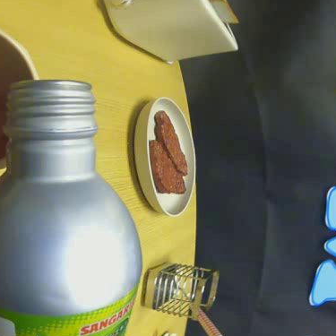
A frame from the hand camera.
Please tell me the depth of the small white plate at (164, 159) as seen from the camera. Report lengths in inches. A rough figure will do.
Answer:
Approximately 19 in.
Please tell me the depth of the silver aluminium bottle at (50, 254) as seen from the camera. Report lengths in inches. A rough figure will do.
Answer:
Close to 3 in.
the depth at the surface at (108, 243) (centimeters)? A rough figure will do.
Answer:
8 cm or so.
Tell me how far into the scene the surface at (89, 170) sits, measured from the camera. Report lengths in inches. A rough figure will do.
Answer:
Roughly 3 in from the viewpoint.
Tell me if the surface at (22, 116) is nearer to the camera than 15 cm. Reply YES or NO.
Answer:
YES
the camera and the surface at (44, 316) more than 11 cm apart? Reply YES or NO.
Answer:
NO
